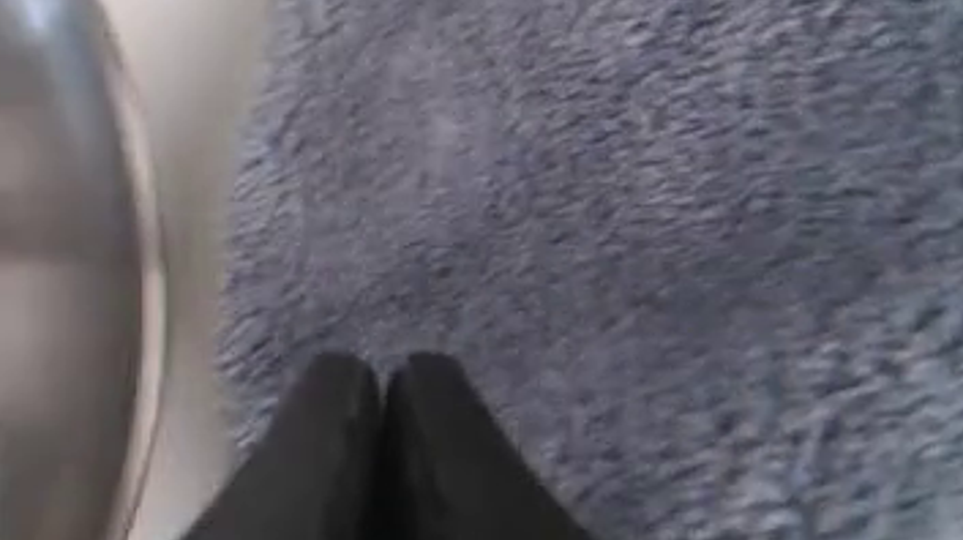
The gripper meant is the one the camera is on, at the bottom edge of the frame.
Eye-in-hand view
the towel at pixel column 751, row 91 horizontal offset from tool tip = Right 4.9 cm.
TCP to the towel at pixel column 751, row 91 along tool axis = 6.4 cm.
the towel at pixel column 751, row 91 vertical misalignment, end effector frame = Up 2.0 cm.
